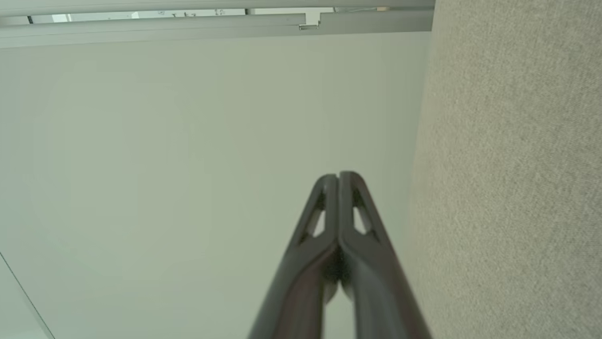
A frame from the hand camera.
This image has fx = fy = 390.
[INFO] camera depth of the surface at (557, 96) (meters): 0.179
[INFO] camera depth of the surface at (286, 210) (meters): 0.901
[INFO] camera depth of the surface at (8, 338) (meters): 1.124
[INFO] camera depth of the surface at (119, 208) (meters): 0.886
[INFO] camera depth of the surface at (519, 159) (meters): 0.215
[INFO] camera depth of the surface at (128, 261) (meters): 0.972
